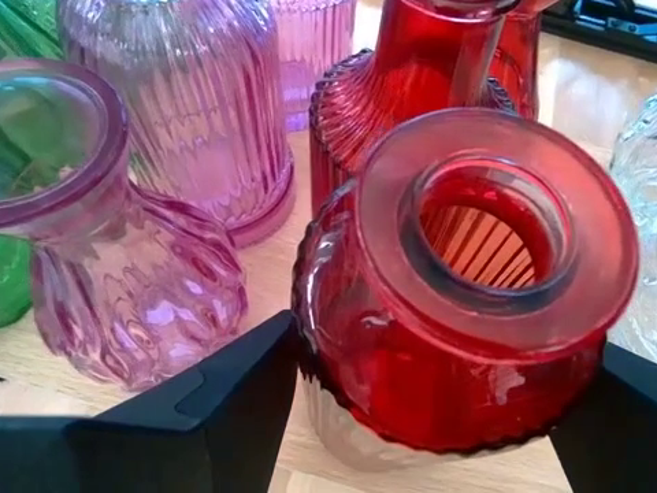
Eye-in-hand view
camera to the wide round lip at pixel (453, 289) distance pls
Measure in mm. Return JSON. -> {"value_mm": 62}
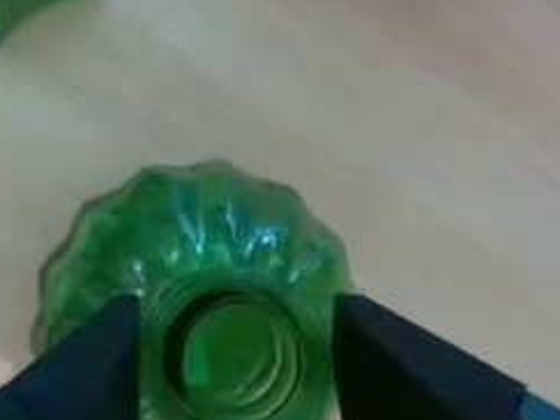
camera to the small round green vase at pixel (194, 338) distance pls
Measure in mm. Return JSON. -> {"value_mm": 107}
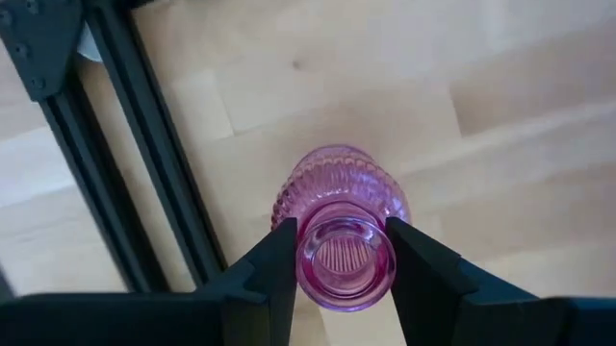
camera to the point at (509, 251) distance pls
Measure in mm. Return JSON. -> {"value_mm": 224}
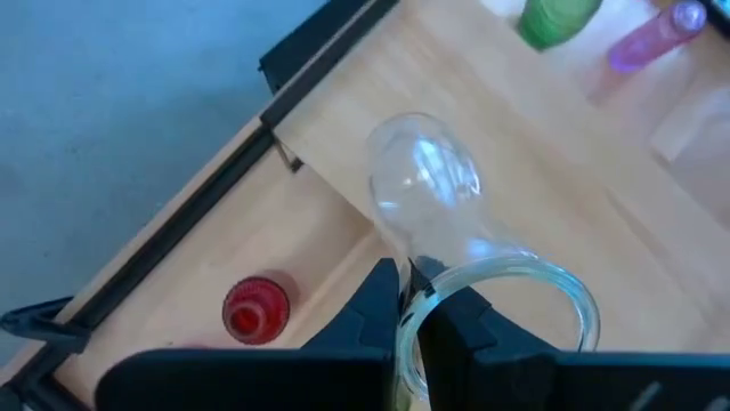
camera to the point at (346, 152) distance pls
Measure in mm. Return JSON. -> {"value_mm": 278}
